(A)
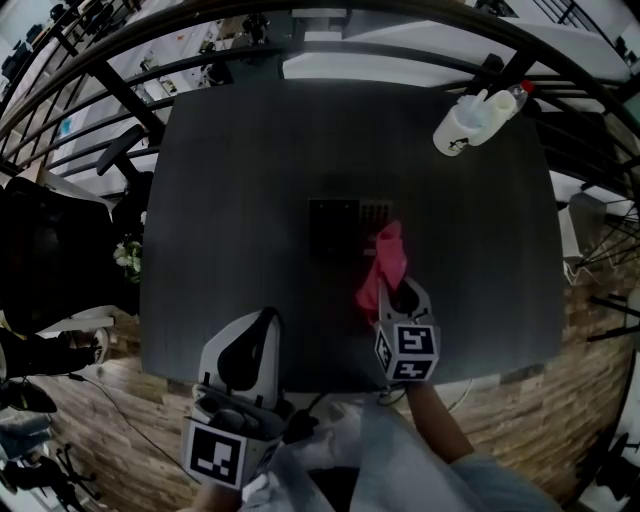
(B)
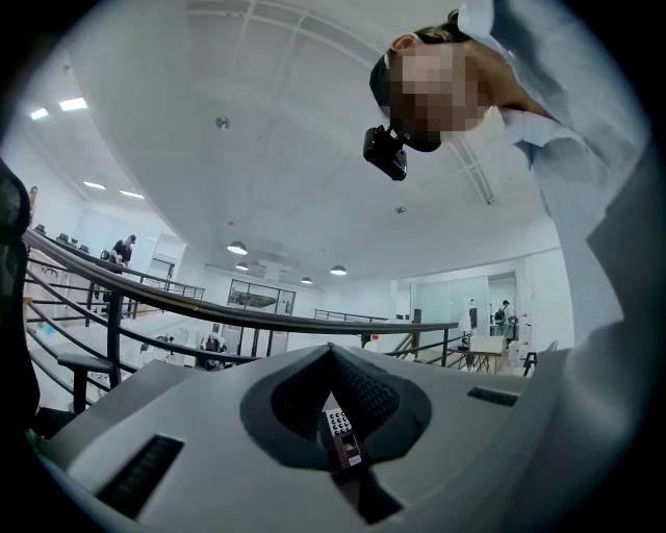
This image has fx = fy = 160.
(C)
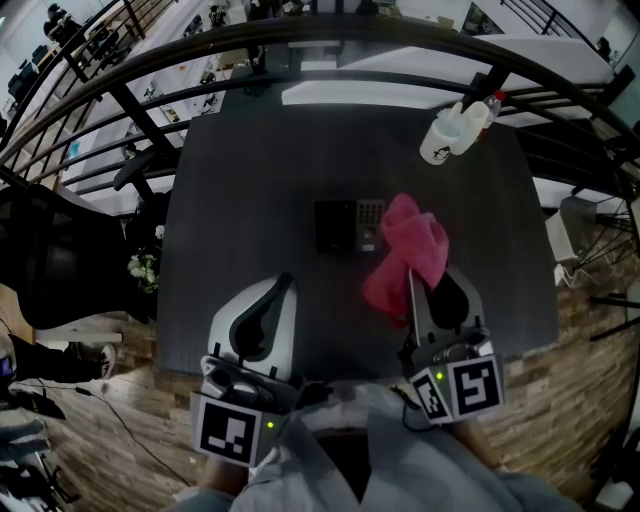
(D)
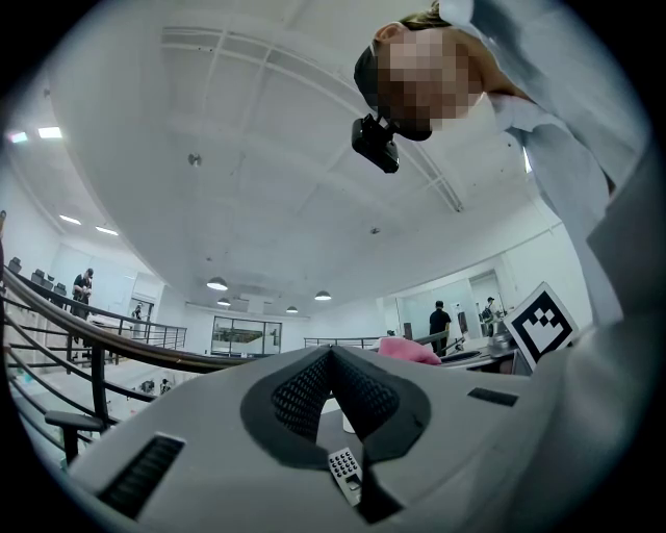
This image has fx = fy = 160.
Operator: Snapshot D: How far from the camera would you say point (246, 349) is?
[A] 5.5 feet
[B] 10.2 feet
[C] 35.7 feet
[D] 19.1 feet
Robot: D
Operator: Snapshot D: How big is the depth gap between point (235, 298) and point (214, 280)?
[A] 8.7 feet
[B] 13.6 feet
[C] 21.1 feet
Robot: A
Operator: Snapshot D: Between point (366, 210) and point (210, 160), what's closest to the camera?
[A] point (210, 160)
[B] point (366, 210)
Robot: A
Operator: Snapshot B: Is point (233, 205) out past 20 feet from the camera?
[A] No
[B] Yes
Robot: A
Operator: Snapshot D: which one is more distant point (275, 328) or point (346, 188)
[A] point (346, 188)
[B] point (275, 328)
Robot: B
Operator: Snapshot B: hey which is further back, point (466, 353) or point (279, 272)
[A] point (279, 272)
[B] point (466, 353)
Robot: A
